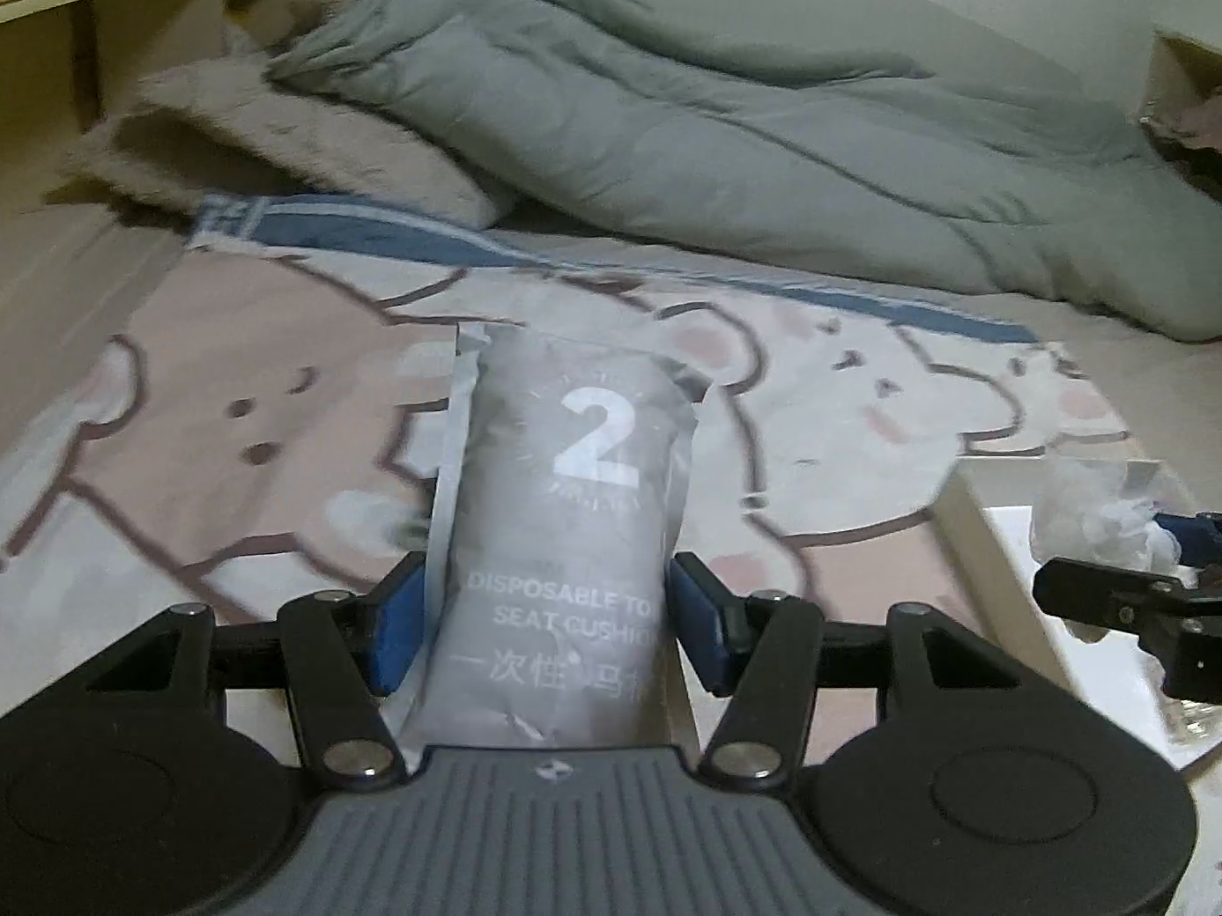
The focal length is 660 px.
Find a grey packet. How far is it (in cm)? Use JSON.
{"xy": [565, 461], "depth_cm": 14.5}
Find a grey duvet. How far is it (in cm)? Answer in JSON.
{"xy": [869, 166], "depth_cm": 76.0}
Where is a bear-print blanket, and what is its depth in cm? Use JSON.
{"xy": [247, 448], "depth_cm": 39.0}
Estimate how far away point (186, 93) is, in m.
0.543
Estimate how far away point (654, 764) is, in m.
0.060
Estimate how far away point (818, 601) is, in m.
0.363
